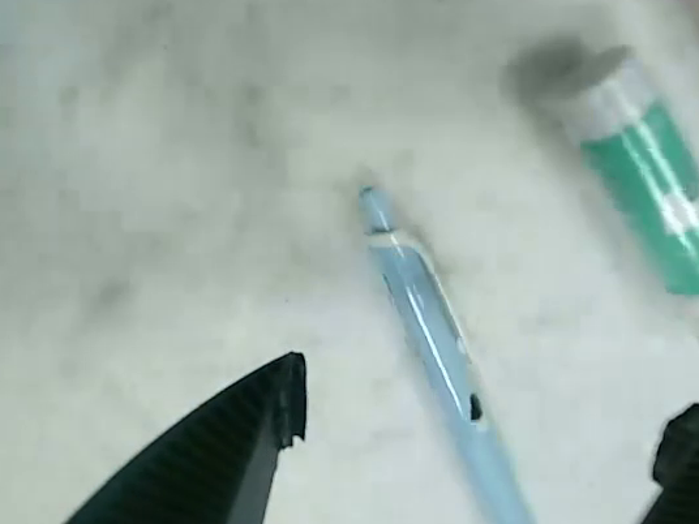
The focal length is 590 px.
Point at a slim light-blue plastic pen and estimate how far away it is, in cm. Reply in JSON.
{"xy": [434, 314], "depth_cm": 17.1}
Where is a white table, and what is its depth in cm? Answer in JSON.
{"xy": [110, 177], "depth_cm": 15.5}
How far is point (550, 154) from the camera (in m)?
0.16
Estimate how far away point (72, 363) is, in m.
0.17
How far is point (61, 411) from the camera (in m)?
0.18
